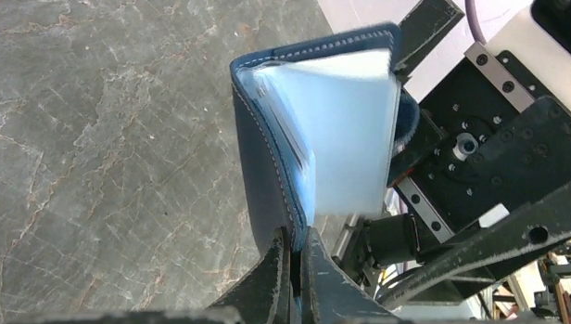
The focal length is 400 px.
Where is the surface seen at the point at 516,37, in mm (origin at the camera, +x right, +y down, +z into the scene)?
(119, -64, 204)

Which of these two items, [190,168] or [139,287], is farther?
[190,168]

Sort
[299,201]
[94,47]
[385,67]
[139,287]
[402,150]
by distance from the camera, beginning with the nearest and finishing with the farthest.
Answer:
[299,201] → [385,67] → [402,150] → [139,287] → [94,47]

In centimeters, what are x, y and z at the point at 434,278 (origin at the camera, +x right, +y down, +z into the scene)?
(6.3, 4.9, 16.4)

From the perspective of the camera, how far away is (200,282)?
0.306 m

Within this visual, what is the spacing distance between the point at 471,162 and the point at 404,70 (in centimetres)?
6.0

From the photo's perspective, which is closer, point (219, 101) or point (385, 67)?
point (385, 67)

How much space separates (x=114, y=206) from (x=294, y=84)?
17.3 cm

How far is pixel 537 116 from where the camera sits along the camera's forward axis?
0.618ft

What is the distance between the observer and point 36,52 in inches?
10.40

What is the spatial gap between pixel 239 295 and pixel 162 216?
0.744ft

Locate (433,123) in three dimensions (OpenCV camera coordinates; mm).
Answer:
(83, -21, 223)

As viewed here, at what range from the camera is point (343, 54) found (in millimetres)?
167

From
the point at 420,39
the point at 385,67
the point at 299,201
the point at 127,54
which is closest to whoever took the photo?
the point at 299,201

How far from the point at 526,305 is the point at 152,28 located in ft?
4.669

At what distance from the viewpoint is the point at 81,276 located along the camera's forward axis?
0.239 metres

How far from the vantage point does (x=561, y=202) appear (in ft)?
0.544

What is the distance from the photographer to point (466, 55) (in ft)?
0.703

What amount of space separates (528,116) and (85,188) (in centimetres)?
25.8

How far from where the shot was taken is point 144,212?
287 millimetres

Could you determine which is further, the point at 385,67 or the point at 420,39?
the point at 420,39

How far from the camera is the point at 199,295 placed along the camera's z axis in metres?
0.301

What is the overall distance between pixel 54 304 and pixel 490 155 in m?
0.250
